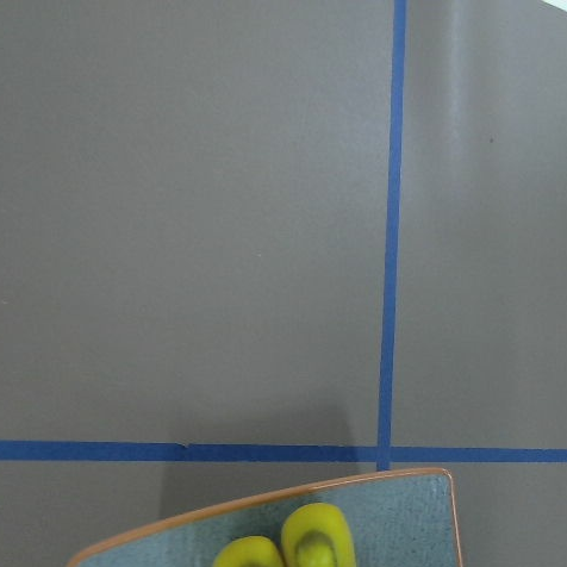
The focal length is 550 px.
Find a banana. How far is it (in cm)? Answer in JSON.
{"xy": [318, 544], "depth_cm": 23.4}
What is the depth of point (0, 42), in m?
0.31
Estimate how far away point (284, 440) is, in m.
0.35
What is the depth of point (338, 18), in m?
0.41
